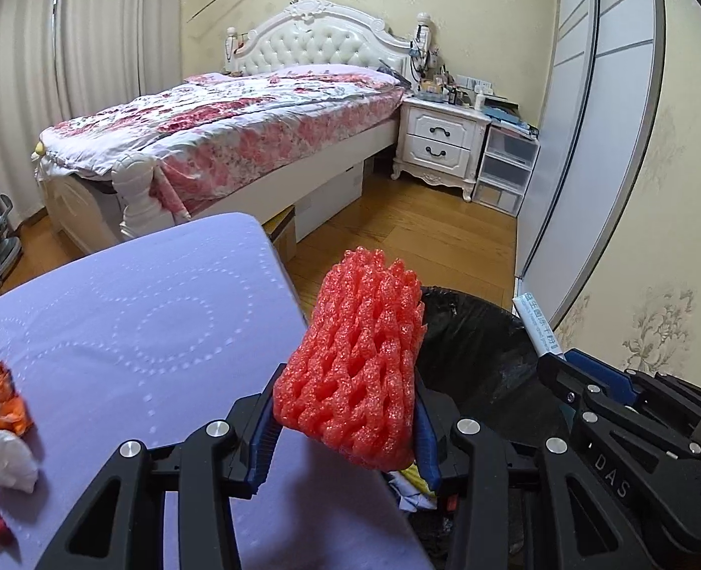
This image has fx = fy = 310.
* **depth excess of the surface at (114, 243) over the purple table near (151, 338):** 55 cm.
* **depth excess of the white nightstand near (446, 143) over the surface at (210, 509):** 158 cm.
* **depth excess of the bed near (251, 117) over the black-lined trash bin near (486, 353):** 46 cm.
